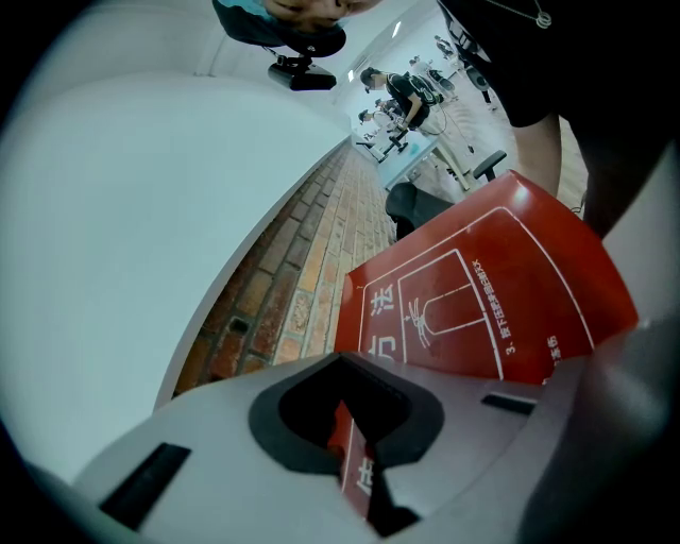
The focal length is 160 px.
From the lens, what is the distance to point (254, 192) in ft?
0.956

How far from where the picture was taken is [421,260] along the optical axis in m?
0.123

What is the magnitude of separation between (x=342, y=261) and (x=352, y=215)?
369 millimetres

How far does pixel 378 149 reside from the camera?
2.383m

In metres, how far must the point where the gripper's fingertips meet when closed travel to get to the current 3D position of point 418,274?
0.078

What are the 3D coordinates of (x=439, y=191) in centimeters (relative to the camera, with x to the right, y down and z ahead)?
(161.6, -130.5, 214.0)

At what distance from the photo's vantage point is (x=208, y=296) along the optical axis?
0.177 m

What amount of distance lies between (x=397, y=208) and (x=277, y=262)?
69.9cm

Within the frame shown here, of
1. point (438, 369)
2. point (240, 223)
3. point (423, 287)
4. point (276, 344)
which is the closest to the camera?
point (438, 369)

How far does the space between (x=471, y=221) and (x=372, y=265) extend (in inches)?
3.84

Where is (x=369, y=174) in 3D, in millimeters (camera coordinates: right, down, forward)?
(357, -1142, 1658)

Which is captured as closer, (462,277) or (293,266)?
(462,277)

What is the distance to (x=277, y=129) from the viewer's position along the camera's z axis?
56.2cm

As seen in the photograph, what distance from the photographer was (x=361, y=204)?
3.255 feet

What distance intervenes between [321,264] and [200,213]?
1.175 feet

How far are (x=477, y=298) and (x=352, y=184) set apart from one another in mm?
1237

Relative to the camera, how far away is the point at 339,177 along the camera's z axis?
1021mm

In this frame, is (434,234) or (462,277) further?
(434,234)

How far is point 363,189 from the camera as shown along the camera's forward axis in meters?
1.210

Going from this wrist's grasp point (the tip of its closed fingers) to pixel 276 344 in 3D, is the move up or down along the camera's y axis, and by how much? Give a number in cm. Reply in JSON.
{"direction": "down", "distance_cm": 10.0}

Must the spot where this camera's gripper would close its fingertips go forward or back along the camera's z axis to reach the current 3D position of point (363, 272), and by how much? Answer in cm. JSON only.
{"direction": "forward", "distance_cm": 5.1}

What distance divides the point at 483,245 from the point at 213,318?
1.326 ft

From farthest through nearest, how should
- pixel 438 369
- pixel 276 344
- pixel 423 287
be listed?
pixel 276 344, pixel 423 287, pixel 438 369

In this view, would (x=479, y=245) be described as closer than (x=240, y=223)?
Yes

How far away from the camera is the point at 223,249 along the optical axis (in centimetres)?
20.1

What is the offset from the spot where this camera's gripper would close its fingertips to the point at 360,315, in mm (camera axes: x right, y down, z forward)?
(12, -15, 32)

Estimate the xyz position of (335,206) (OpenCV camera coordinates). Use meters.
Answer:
(-0.016, -0.333, 0.760)
